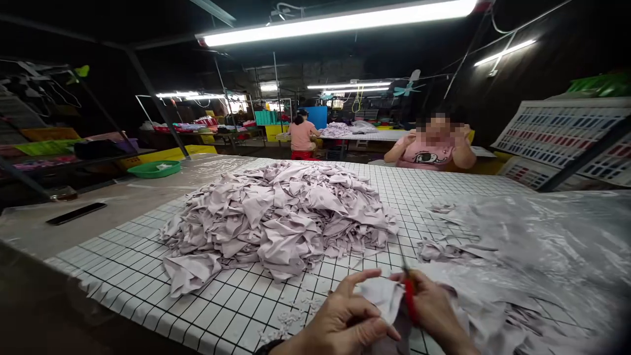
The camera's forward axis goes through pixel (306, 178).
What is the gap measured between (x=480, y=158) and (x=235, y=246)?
244.2 centimetres

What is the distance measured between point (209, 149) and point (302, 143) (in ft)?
4.136

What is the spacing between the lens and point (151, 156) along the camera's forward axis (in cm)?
184.5

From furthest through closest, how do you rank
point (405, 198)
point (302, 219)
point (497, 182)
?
1. point (497, 182)
2. point (405, 198)
3. point (302, 219)

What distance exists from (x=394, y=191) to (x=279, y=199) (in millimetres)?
686

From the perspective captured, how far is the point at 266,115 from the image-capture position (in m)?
5.012

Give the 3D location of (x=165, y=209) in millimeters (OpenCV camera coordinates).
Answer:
(-687, 201, 757)

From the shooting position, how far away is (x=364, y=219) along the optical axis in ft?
1.731

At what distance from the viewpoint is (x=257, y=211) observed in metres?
0.494

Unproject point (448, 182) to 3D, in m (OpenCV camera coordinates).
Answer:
(0.897, 0.032, 0.974)

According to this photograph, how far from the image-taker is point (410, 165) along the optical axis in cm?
122.9

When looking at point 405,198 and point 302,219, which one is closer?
point 302,219

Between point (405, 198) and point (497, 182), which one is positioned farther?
point (497, 182)

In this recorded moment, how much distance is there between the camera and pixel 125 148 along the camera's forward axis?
1791mm

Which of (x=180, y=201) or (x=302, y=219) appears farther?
(x=180, y=201)

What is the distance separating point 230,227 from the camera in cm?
48.3

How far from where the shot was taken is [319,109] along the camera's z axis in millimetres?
2869

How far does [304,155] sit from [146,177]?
1788mm

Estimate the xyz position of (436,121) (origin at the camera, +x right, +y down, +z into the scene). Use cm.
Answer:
(87.5, -50.7, 103.3)

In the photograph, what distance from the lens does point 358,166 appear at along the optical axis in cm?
123.5

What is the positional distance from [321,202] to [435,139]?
1079 mm

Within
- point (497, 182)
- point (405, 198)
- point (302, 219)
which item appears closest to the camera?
point (302, 219)

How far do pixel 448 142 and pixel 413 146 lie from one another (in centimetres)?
20.1
